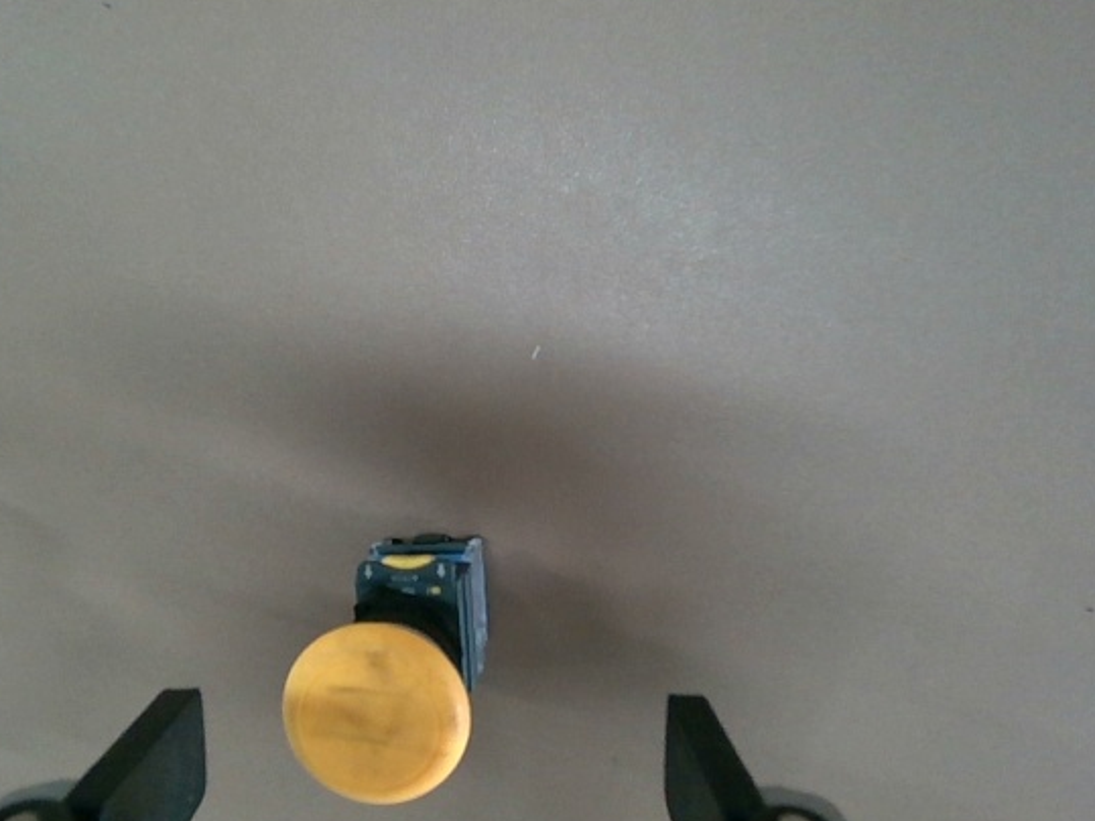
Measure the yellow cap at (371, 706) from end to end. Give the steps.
True size ~ 3.7 cm
Endpoints: (311, 646), (444, 780)
Apparent size = sqrt((444 - 311)**2 + (780 - 646)**2) = 189 px
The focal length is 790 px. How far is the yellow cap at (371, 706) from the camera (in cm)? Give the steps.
Distance from the camera = focal length * true size / apparent size = 790 * 3.7 / 189 = 15.5 cm
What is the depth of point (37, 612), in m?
0.243
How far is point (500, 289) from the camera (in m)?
0.218
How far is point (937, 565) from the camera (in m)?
0.219
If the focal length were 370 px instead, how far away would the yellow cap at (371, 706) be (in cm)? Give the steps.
Distance from the camera = focal length * true size / apparent size = 370 * 3.7 / 189 = 7.2 cm
